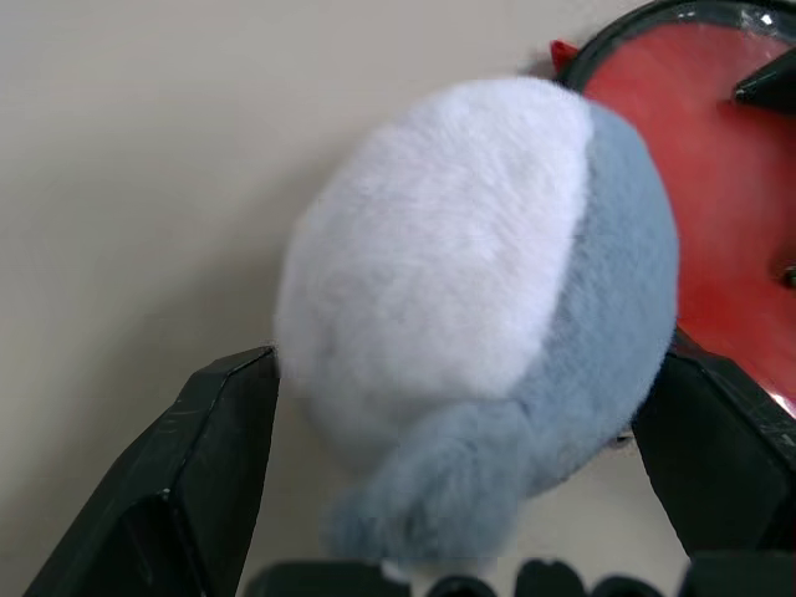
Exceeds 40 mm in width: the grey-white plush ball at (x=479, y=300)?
yes
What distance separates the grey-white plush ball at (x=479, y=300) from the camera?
6.7 cm
